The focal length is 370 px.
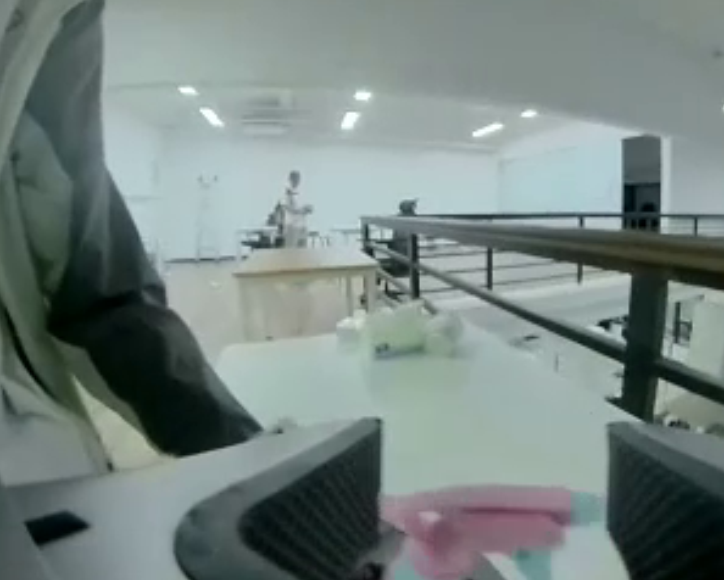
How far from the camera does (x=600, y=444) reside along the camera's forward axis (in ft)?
1.300

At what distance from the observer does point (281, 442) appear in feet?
0.273

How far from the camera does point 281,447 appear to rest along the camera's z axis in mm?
81

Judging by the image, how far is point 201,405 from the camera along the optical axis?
287mm

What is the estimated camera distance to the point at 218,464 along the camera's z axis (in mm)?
73

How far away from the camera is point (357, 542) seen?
89mm

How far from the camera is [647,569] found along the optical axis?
0.184ft

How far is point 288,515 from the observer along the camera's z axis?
0.069m

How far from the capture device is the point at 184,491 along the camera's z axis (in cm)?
6.3
